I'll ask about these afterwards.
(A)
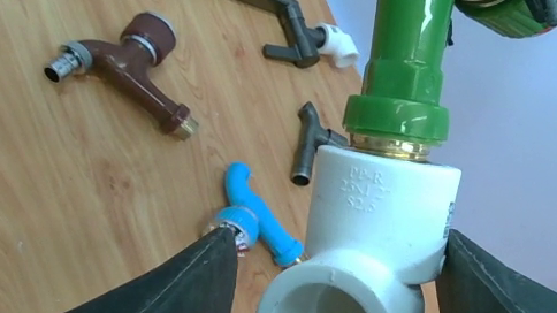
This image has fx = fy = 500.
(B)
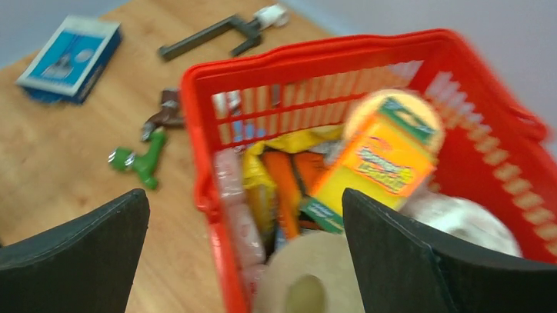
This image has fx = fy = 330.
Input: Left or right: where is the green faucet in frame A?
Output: right
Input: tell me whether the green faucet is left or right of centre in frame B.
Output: left
